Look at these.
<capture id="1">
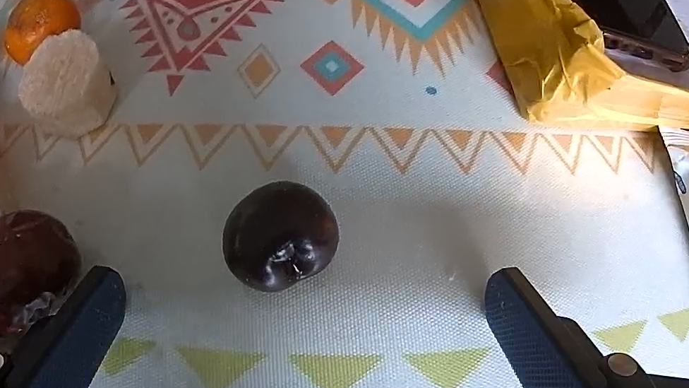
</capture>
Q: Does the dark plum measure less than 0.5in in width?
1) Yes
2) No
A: 2) No
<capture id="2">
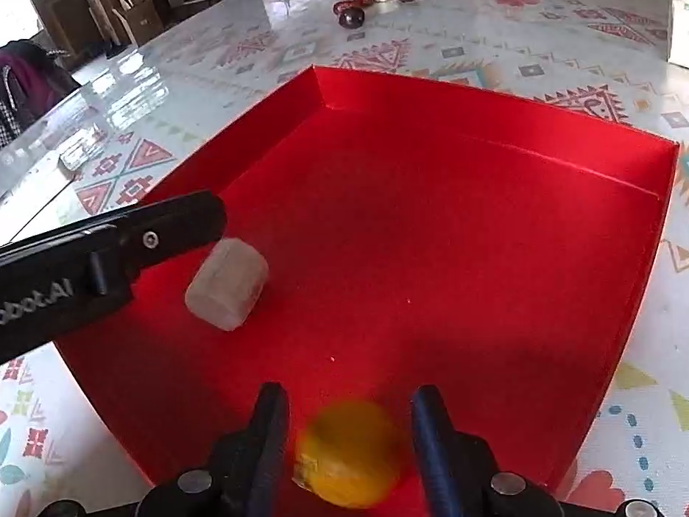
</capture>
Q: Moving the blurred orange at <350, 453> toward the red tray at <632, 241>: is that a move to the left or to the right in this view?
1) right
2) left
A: 1) right
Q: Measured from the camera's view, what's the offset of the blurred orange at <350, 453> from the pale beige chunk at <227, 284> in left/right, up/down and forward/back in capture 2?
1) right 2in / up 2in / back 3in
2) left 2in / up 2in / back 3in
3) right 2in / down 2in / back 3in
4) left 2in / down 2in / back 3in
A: 3) right 2in / down 2in / back 3in
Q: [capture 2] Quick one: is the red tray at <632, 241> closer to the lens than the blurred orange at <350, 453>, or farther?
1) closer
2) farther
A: 2) farther
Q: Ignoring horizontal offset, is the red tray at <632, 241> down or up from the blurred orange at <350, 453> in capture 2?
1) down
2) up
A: 2) up
